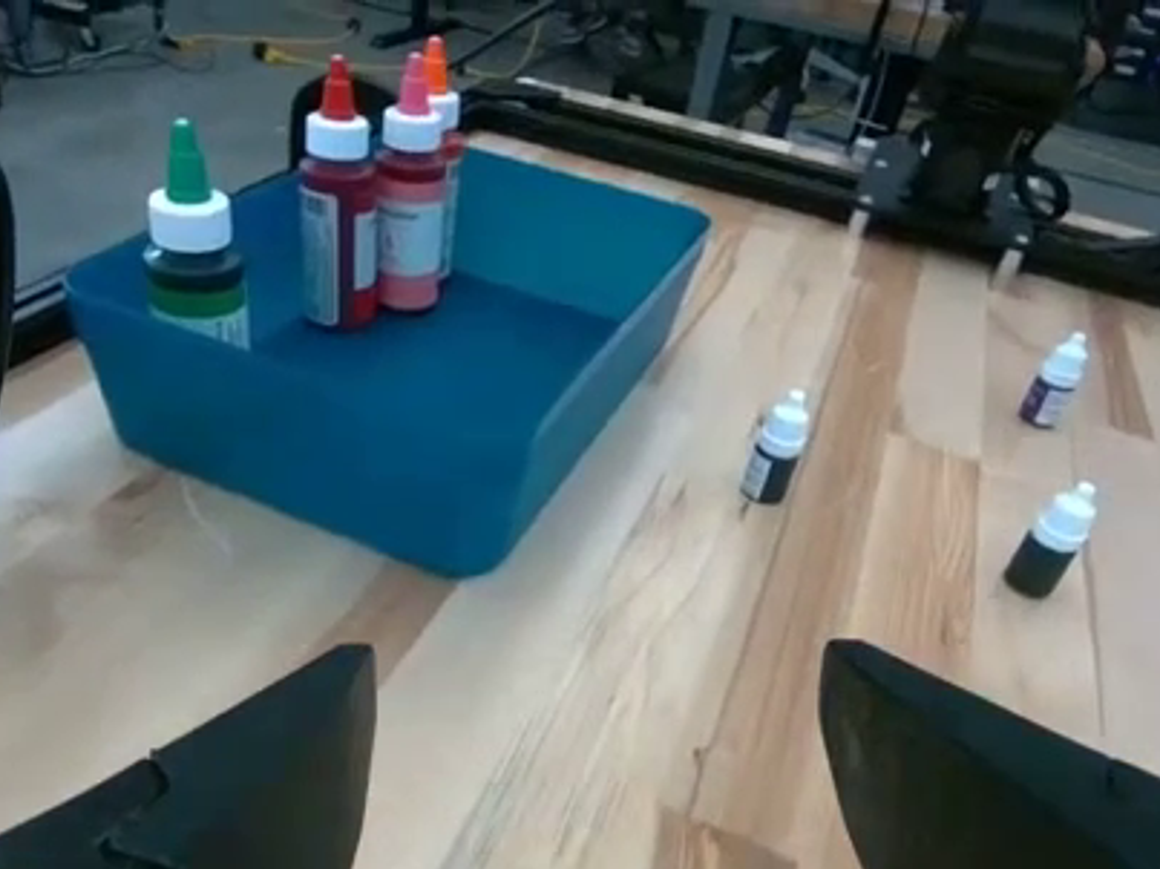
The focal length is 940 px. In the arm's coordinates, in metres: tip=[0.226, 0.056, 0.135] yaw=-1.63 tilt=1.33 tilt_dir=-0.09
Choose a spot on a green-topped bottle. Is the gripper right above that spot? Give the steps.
Green-topped bottle: pixel (194, 243)
Spot straight below the gripper: below the picture
Error right in the picture: about -0.120 m
Error up in the picture: about 0.238 m
Picture right, in the arm's axes = (cos(yaw), sin(yaw)) = (cos(-1.63), sin(-1.63)) = (-0.059, -0.998)
Picture up, in the arm's axes = (-sin(yaw), cos(yaw)) = (0.998, -0.059)
Move = error right * picture right + error up * picture up = -0.120 * (-0.059, -0.998) + 0.238 * (0.998, -0.059) = (0.245, 0.106) m
Goal = tip + move = (0.226, 0.056) + (0.245, 0.106) = (0.471, 0.162) m
Distance to move = sqrt(0.245^2 + 0.106^2) = 0.267 m
Lined up (within 0.02 m)? 0.267 >= 0.02, so no
